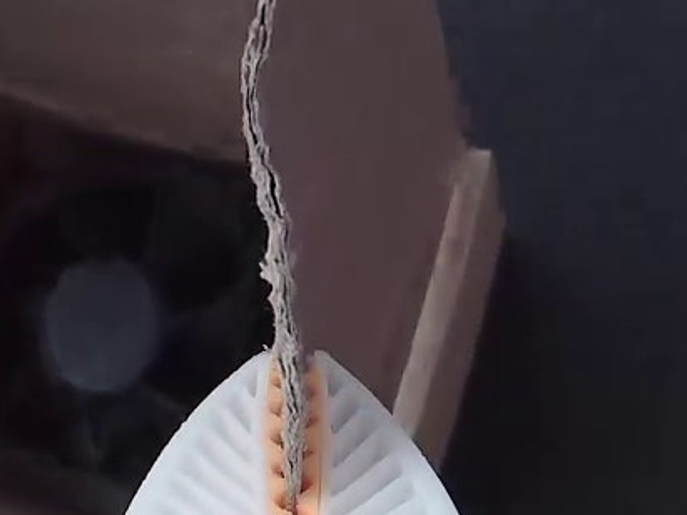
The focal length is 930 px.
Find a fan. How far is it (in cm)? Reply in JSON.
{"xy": [97, 320], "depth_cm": 27.0}
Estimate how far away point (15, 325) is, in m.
0.28
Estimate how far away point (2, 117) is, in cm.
28.0
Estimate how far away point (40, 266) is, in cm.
27.9
